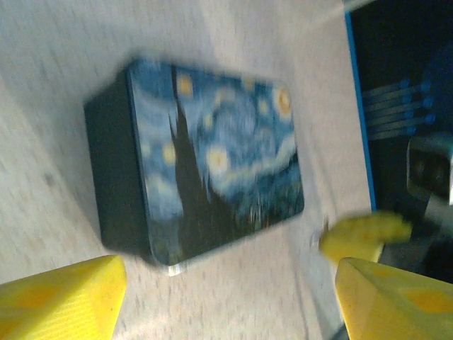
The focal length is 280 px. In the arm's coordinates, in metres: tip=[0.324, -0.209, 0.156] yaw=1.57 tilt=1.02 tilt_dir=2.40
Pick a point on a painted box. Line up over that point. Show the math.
Painted box: at (194, 151)
Going straight down, the gripper lands at: (77, 247)
Offset right in the picture ≈ 0.038 m
Offset up in the picture ≈ 0.062 m
Picture right, in the arm's axes = (cos(yaw), sin(yaw)) = (cos(1.57), sin(1.57)) = (0.001, 1.000)
Picture up, in the arm's axes = (-sin(yaw), cos(yaw)) = (-1.000, 0.001)
Move = offset right · picture right + offset up · picture up = 0.038 · (0.001, 1.000) + 0.062 · (-1.000, 0.001) = (-0.062, 0.038) m
New position = tip + move = (0.324, -0.209) + (-0.062, 0.038) = (0.262, -0.171) m
Length of the move = √((-0.062)² + 0.038²) = 0.073 m
Lined up before the move (within 0.02 m)? 0.073 ≥ 0.02, so no
